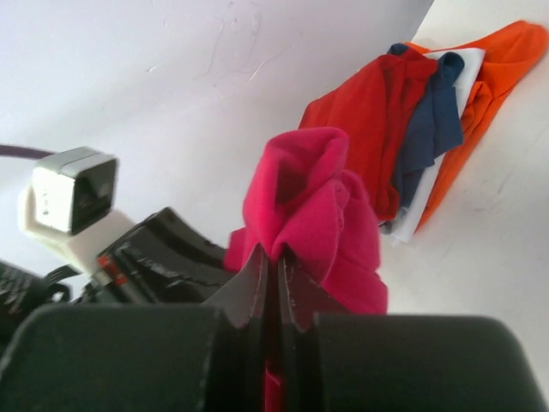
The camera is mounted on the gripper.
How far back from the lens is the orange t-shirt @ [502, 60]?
349mm

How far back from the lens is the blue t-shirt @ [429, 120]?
352mm

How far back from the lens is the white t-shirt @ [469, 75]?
356mm

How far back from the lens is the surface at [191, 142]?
547mm

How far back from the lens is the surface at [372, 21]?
546mm

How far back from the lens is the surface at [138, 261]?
180mm

